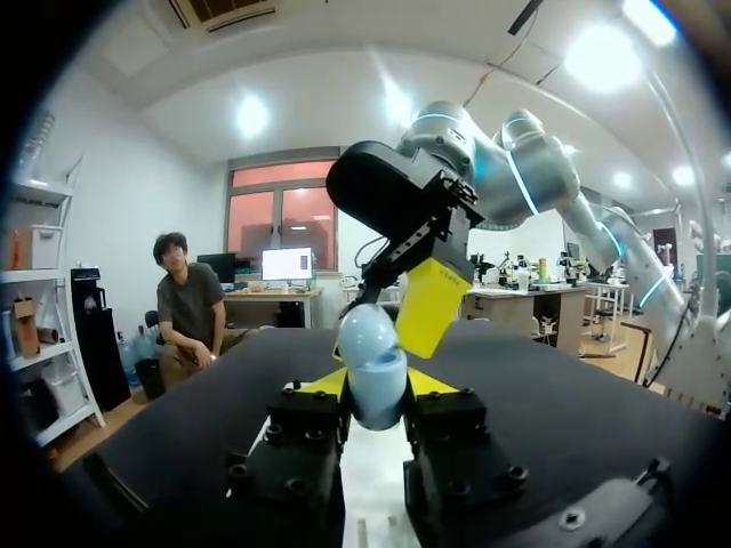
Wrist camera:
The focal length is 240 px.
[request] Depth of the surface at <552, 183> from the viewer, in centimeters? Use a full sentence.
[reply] In camera coordinates, the surface at <552, 183> has a depth of 21.4 cm.
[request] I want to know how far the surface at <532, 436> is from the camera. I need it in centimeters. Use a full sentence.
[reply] The surface at <532, 436> appears at a camera distance of 15.8 cm.
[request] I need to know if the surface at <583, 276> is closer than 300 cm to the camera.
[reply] yes
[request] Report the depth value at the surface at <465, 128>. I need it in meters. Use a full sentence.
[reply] Along the camera's viewing axis, the surface at <465, 128> is 0.239 m out.
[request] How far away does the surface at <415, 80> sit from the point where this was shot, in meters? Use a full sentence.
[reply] The surface at <415, 80> is at a depth of 1.536 m.
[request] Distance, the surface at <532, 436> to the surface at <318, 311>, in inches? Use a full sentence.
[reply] The estimated distance from the surface at <318, 311> to the surface at <532, 436> is 99.4 in.
